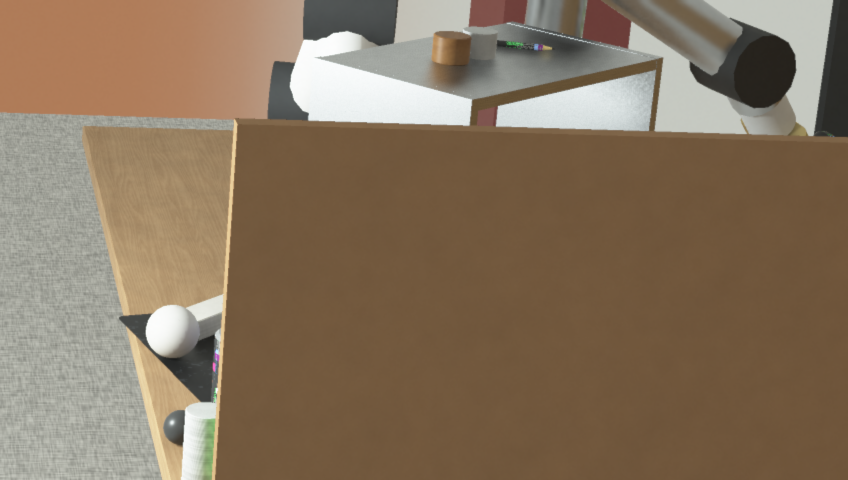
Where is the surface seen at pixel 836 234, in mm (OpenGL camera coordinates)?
(379, 5, -2005)

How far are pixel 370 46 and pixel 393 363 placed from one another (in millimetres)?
881

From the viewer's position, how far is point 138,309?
9.548 feet

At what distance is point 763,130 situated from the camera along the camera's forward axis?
3063 millimetres

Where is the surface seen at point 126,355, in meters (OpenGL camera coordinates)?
(-0.685, -0.266, -5.020)

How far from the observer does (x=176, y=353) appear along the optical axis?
8.933 ft

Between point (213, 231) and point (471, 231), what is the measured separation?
1.387 meters

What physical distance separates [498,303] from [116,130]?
193.1 centimetres

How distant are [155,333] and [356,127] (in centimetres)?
90.7

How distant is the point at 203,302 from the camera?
2871 millimetres

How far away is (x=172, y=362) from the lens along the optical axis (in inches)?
107.56

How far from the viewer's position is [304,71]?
2872 millimetres

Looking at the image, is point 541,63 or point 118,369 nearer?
point 541,63

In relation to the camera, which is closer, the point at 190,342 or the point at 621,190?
the point at 621,190

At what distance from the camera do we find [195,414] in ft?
7.717

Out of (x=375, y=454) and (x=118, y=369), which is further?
(x=118, y=369)

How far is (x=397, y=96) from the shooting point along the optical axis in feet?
7.619

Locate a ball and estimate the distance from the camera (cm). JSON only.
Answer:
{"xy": [172, 331], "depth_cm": 270.9}
